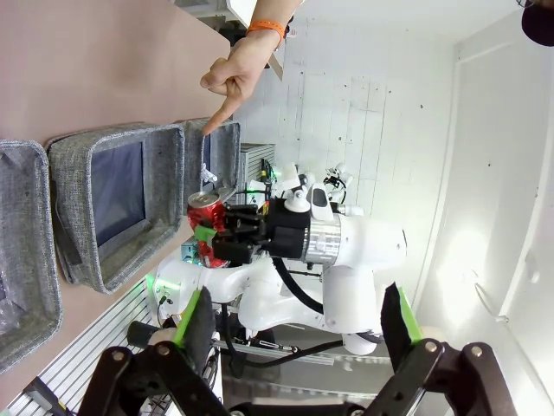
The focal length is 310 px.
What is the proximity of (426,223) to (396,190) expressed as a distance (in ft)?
1.822

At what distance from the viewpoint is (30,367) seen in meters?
0.298

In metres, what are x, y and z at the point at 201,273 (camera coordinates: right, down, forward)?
(-0.250, 0.188, 0.944)

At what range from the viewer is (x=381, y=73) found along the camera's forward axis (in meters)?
3.118

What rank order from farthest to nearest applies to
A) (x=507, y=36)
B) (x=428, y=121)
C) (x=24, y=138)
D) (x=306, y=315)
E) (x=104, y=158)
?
(x=428, y=121), (x=507, y=36), (x=306, y=315), (x=104, y=158), (x=24, y=138)

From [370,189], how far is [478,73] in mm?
1771

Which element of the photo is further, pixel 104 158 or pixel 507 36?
pixel 507 36

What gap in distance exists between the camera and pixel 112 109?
46.0cm

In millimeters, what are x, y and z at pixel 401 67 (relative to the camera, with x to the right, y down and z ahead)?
(1320, -1606, 3042)

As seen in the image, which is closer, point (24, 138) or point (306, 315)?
point (24, 138)

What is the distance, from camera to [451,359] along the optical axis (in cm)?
9.1

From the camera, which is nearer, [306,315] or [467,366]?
[467,366]

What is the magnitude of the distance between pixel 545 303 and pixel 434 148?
2.272m

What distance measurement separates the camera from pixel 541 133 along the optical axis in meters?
1.435

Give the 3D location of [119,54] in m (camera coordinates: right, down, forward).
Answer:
(-0.277, -0.270, 0.436)

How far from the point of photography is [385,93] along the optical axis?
3.168m

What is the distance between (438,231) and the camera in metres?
3.430

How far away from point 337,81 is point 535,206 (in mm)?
2452

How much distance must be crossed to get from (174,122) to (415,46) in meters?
3.275

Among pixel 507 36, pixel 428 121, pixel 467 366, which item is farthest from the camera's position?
pixel 428 121

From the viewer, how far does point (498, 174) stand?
80.86 inches

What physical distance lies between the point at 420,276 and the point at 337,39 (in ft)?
9.938

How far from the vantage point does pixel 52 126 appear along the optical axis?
1.097 feet
